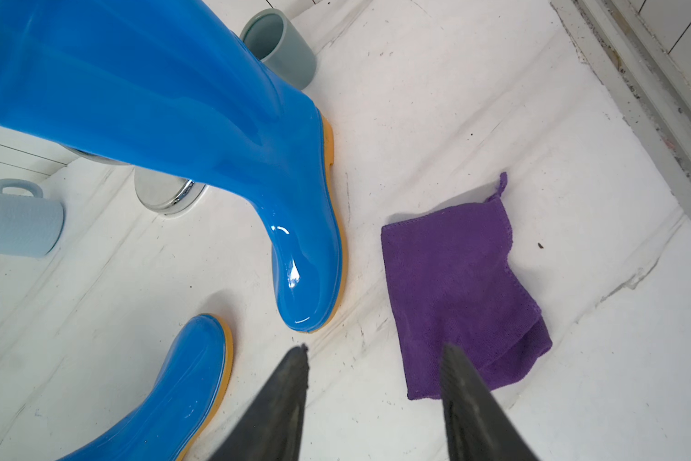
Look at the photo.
Scanning the image from right to left, would you reach the boot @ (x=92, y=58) after or before the gripper?
Options: after | before
after
If a vertical line through the gripper splits the frame and I delete the piece holding the boot, is it the right or left piece that gets deleted?
Options: right | left
left
